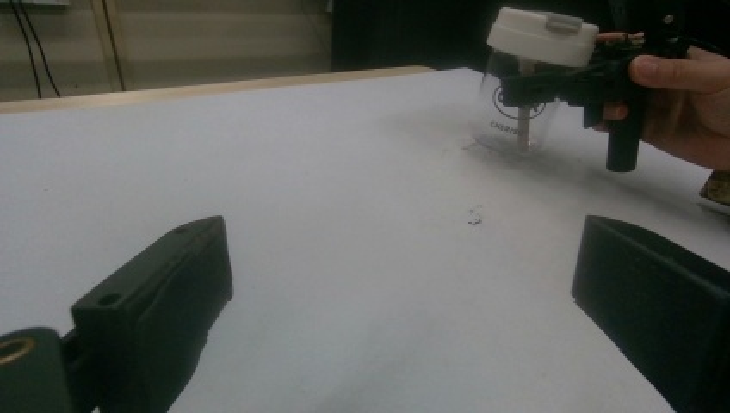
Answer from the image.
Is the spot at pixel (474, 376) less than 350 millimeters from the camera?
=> Yes.
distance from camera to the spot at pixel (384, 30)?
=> About 1234 millimeters.
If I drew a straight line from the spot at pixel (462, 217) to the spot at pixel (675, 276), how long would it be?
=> That's roughly 198 millimeters.
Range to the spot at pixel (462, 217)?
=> 265 millimeters from the camera.
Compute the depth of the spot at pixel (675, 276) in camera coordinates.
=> It's about 67 millimeters away.
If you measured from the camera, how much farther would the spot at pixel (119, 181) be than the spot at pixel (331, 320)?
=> Roughly 74 millimeters farther from the camera.
